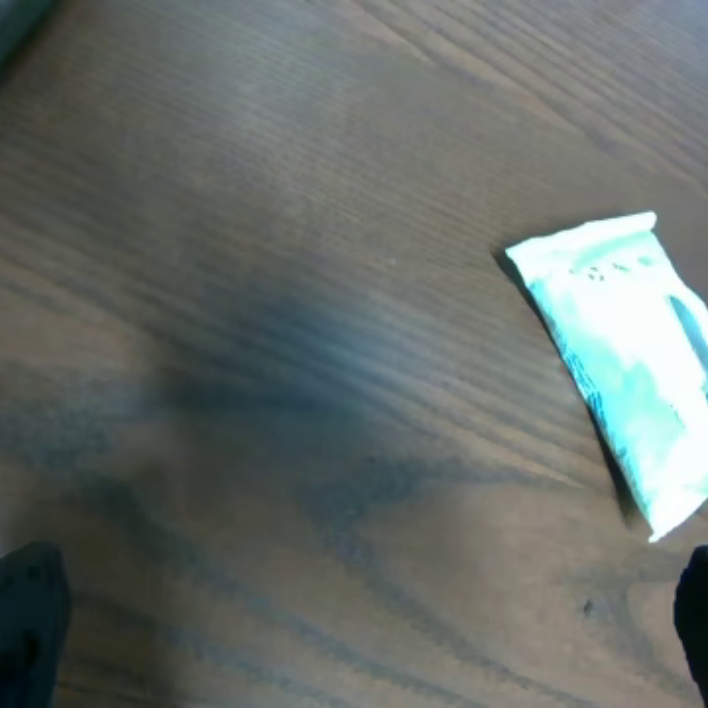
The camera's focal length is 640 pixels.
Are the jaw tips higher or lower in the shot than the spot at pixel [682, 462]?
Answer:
Lower
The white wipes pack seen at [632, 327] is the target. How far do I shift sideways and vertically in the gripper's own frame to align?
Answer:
Right 10.3 cm; down 2.7 cm
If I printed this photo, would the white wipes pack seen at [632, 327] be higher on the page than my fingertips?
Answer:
Yes
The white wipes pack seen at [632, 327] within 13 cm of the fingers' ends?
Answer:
No
